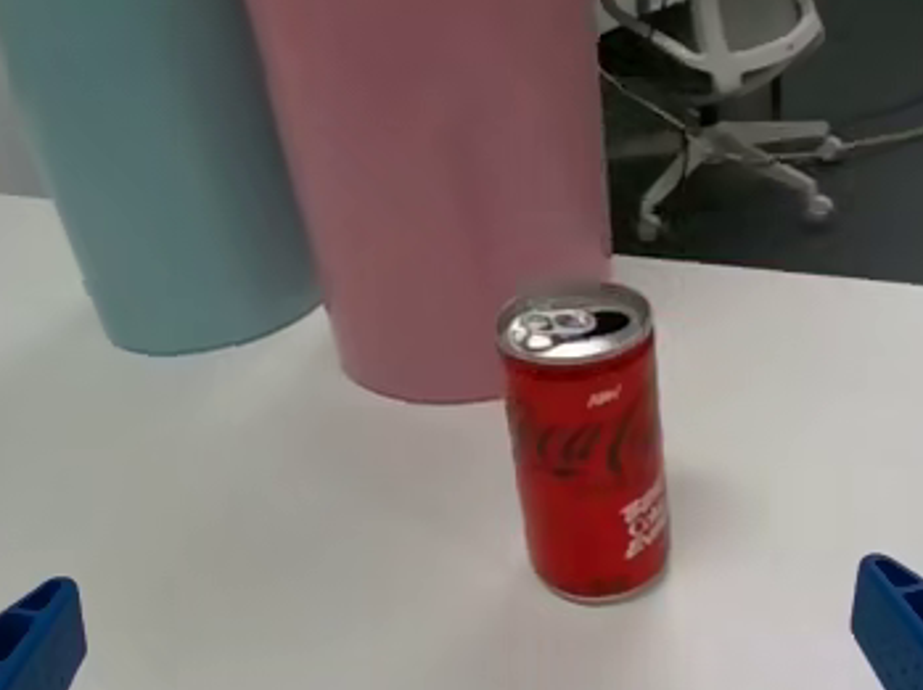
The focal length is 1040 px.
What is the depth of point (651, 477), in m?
0.349
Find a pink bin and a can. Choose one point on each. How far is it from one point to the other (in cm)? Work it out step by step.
Pink bin: pixel (427, 122), depth ≈ 42.7 cm
Can: pixel (583, 440), depth ≈ 33.2 cm
Gap across the image ≈ 12.9 cm
Depth gap = 42.7 - 33.2 = 9.5 cm
Distance = √(gap across the image² + depth gap²) = √(12.9² + 9.5²) = 16.0 cm
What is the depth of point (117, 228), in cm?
54.7
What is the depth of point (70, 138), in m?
0.524
